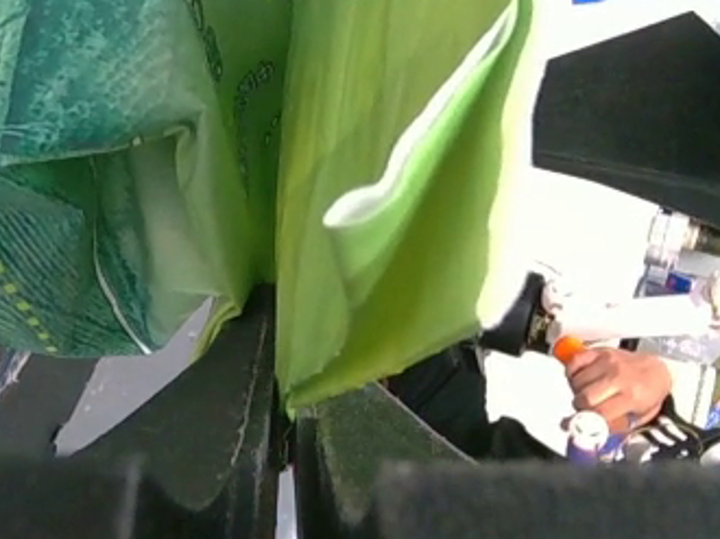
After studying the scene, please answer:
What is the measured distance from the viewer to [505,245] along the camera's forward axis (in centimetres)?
7.4

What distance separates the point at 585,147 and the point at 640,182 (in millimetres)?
15

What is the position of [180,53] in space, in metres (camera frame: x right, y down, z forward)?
(-0.024, -0.029, 0.113)

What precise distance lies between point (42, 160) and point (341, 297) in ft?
0.161

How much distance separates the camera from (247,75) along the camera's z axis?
123 mm

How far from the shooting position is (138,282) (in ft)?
0.415

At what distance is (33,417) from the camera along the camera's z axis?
34.7 cm

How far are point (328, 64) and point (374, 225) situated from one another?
29 millimetres

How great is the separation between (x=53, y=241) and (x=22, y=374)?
9.42 inches

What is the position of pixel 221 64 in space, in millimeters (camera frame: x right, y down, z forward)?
(-20, -29, 120)

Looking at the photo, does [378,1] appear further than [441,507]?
Yes

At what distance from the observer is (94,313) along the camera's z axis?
0.424ft

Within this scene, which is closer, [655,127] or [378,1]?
[378,1]

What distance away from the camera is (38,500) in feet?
0.106

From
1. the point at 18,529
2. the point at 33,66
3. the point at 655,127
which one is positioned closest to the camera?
the point at 18,529

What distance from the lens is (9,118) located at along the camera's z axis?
105 millimetres

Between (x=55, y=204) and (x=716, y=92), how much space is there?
0.165 m

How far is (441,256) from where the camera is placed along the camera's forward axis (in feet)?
0.251

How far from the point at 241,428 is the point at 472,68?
43mm

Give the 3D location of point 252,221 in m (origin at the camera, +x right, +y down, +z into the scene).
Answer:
(-0.016, -0.007, 0.122)

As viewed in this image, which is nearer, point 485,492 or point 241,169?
point 485,492

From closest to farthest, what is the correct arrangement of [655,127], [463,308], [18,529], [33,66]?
[18,529]
[463,308]
[33,66]
[655,127]

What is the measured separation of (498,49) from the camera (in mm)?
75
